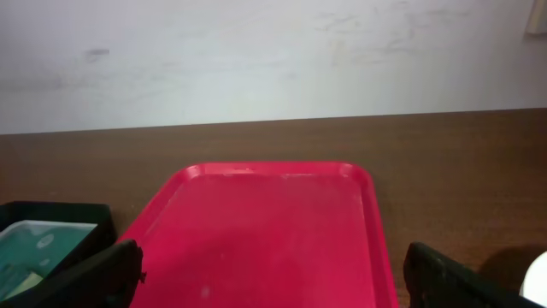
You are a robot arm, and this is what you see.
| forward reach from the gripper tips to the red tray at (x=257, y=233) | 19.1 centimeters. |
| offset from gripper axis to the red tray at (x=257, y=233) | 1.7 centimeters left, 15.6 centimeters down. |
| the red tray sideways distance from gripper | 1.7 centimeters left. |
